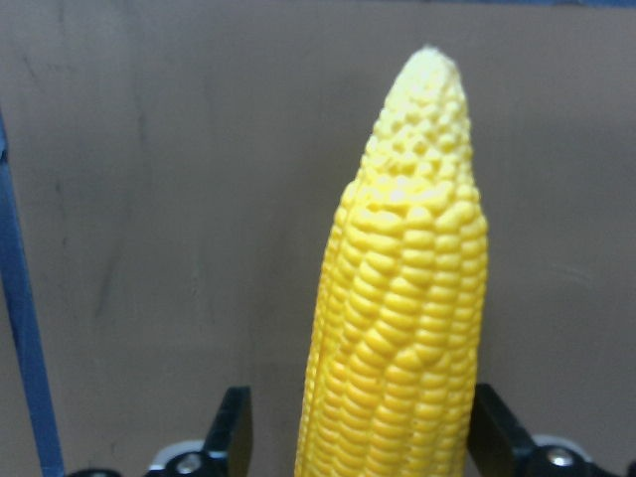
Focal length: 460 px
Of the two, pixel column 254, row 158 and the corn located at column 397, row 318, the farther is pixel column 254, row 158.
Of the two, pixel column 426, row 350 and pixel column 194, row 229, the farther is pixel column 194, row 229.
Of the two, pixel column 606, row 459 and pixel column 168, row 187, the farther is pixel column 606, row 459.
Pixel column 241, row 213 lies at roughly 14.5 cm from the camera.
The picture puts pixel column 526, row 330 at a depth of 15.3 cm.
The Euclidean distance from the corn located at column 397, row 318 to pixel column 426, row 350 measures 1.0 cm.
The estimated distance from pixel column 168, row 187 to pixel column 241, row 213 is 2.4 cm.
